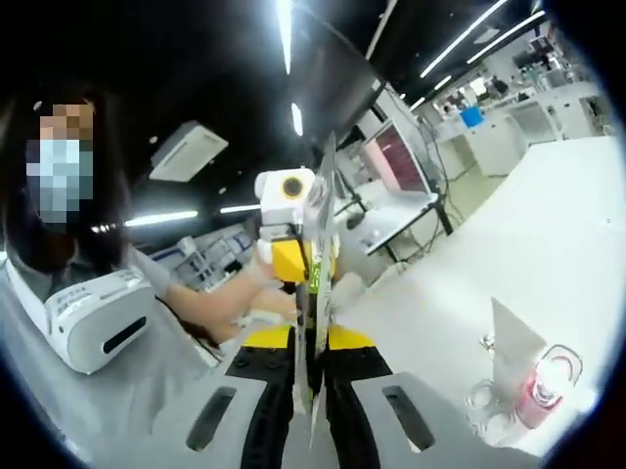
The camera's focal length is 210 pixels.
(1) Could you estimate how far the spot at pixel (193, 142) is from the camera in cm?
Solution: Approximately 209 cm
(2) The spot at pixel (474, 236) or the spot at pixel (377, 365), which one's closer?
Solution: The spot at pixel (377, 365)
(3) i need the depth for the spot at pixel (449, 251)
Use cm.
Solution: Approximately 46 cm
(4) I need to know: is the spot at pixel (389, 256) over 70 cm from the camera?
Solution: Yep
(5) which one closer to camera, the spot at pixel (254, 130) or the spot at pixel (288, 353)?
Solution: The spot at pixel (288, 353)
